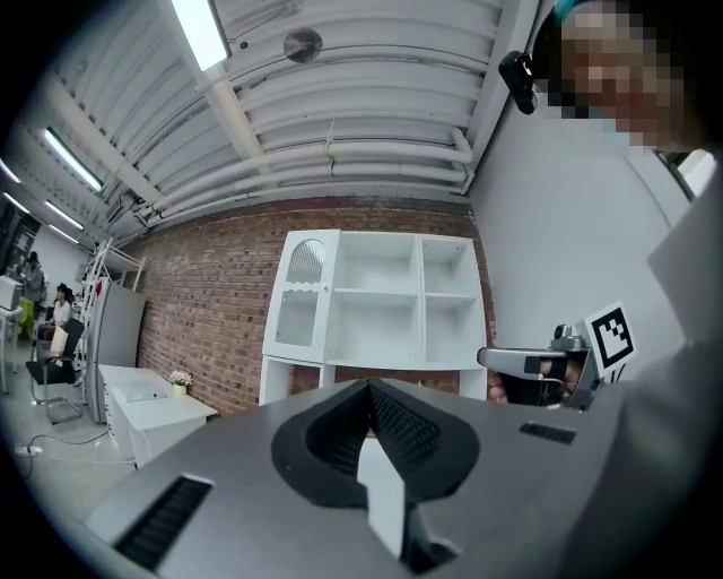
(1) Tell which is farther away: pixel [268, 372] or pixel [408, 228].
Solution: pixel [408, 228]
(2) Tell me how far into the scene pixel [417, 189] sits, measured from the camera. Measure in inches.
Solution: 52.8
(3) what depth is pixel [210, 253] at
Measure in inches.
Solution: 49.5
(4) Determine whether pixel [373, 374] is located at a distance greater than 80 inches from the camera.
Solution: No.
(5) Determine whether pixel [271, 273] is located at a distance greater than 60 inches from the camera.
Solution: No.
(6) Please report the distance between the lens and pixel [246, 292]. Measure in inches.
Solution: 43.7
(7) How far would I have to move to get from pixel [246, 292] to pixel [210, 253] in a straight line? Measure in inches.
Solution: 26.8
